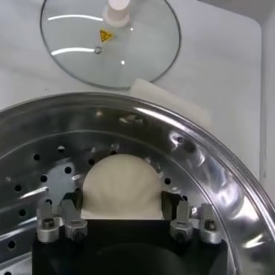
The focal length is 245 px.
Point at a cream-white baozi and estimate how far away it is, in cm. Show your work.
Pixel: (118, 183)
Endpoints: (82, 186), (162, 186)
Size in the image = 162 − 82 = 80 px
Physical size ≈ 7.7 cm
Depth = focal length × physical size / size in the image = 245 × 7.7 / 80 = 23.6 cm
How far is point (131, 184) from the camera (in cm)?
22.6
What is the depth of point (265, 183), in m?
0.427
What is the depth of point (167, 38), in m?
0.498
